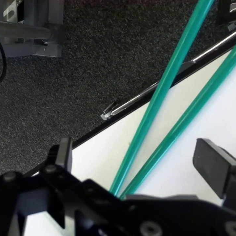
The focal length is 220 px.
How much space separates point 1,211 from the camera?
0.261 ft

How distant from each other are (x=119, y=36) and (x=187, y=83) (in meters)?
0.76

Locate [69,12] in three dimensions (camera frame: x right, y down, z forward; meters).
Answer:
(-0.196, -0.423, 0.877)

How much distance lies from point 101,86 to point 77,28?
255 millimetres

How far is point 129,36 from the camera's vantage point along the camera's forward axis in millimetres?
883

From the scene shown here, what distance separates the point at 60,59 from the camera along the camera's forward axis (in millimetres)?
939

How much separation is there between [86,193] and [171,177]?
142mm

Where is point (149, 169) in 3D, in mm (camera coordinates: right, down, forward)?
(28, 47, 209)

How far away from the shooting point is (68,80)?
96.5cm

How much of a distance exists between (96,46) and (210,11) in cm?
42.2

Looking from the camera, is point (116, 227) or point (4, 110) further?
point (4, 110)

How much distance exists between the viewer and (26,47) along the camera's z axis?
796 mm

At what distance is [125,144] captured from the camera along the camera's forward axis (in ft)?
0.69

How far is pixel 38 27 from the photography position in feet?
2.24

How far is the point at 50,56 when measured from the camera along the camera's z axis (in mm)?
855

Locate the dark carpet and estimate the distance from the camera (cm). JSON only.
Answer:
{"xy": [28, 108], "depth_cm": 102.8}

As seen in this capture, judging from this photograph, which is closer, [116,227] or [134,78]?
[116,227]
